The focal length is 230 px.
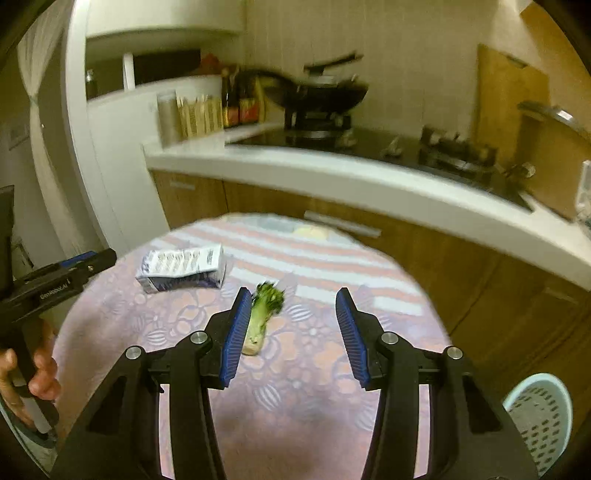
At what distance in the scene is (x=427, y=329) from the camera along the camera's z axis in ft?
0.749

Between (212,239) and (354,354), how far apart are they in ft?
1.124

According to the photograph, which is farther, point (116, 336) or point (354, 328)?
point (116, 336)

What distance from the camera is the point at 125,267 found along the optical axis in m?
0.325

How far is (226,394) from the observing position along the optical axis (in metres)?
0.182

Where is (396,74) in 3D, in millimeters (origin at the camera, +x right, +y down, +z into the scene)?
(373, -609, 606)

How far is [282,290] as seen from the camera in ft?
0.957

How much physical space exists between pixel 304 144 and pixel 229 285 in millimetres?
354

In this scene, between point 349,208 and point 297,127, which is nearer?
point 349,208

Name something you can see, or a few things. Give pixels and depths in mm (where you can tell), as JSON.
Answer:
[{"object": "carton", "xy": [183, 269], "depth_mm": 275}, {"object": "wok", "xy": [321, 96], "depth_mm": 473}, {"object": "white counter", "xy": [369, 181], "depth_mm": 321}, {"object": "green vegetable stalk", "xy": [262, 318], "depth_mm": 239}, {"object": "light blue perforated trash basket", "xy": [539, 417]}]

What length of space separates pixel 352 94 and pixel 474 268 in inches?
19.42

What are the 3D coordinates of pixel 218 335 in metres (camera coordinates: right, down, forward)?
(-0.029, 0.036, 0.077)

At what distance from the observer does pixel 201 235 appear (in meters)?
0.388

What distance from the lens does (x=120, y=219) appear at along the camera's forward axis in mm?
620

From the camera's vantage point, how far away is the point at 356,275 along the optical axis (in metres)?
0.303

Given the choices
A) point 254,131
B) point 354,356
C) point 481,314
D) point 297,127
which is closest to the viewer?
point 354,356

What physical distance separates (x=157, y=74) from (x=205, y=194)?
0.833 m

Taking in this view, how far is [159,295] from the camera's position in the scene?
28.1 centimetres
